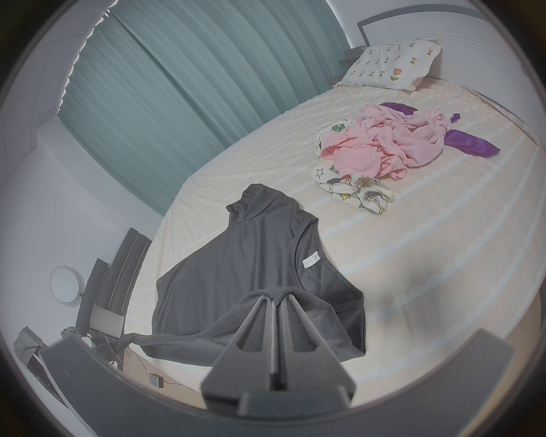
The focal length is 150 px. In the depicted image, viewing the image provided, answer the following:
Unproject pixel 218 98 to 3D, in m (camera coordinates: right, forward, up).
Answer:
(-0.521, 1.121, 1.144)

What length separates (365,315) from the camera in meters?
0.159

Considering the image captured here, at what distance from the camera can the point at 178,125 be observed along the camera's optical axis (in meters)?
1.256

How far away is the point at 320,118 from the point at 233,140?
45.16 inches

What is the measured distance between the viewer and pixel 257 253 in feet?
1.034

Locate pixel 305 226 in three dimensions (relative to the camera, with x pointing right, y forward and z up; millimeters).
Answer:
(65, 284, -16)

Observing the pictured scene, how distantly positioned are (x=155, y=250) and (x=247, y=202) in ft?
2.303

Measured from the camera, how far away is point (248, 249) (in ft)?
1.114

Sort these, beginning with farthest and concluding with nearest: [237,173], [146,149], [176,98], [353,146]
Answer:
1. [146,149]
2. [176,98]
3. [237,173]
4. [353,146]

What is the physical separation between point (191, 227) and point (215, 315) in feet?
1.422

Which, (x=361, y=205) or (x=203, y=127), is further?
(x=203, y=127)

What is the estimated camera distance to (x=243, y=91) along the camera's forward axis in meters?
1.095

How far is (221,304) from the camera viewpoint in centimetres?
28.4

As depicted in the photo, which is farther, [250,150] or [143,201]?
[143,201]

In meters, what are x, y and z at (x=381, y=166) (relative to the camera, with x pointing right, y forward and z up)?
(0.219, 0.246, 0.105)

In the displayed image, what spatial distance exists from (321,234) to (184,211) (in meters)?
0.808

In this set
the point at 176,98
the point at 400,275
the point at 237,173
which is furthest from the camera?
the point at 176,98

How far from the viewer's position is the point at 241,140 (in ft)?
3.568

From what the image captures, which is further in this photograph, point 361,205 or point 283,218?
point 283,218

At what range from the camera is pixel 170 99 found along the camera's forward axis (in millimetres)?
1033

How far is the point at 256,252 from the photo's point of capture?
320 millimetres

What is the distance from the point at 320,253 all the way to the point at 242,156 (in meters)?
0.736

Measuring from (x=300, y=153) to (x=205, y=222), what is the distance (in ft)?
1.423
